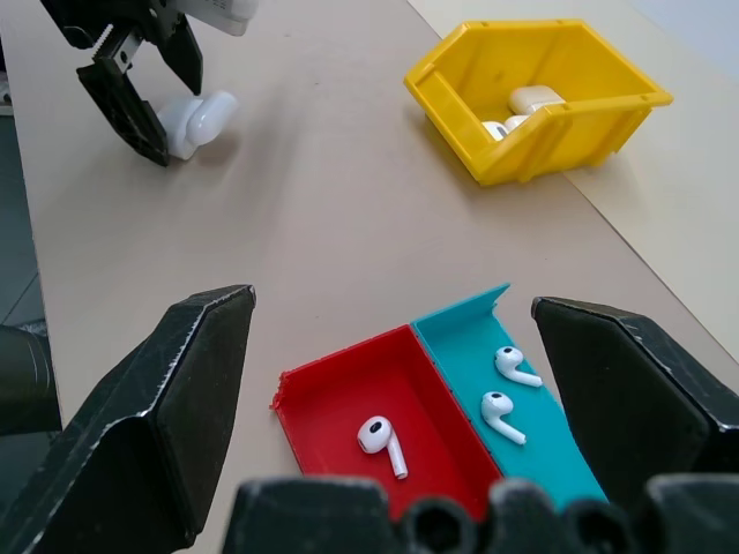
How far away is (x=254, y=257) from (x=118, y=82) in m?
0.12

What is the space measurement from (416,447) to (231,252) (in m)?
0.15

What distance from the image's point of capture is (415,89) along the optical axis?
1.187ft

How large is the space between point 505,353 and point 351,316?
0.09 metres

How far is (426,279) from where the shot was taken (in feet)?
0.95

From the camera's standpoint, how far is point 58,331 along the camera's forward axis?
0.23 meters

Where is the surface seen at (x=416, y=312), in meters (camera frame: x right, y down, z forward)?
(0.032, 0.021, 0.275)

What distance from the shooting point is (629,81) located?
0.36m

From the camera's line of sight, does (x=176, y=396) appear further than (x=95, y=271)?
No

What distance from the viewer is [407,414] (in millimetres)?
232

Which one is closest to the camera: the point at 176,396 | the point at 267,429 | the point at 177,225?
the point at 176,396

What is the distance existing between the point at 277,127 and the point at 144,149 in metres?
0.10

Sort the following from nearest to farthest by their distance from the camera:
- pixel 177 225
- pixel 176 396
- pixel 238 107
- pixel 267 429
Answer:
pixel 176 396 < pixel 267 429 < pixel 177 225 < pixel 238 107

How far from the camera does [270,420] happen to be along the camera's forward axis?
0.22 metres

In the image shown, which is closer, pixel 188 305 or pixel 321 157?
pixel 188 305

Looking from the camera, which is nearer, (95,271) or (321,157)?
(95,271)

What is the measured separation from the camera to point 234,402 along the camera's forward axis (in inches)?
3.47

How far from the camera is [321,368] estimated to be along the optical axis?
0.22 m

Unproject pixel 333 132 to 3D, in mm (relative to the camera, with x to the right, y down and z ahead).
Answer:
(-24, -114, 359)

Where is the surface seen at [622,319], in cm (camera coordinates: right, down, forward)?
(4.3, 0.7, 7.4)

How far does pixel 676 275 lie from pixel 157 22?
0.39 meters

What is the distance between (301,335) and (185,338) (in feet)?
0.60

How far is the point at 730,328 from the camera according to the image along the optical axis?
0.32 metres
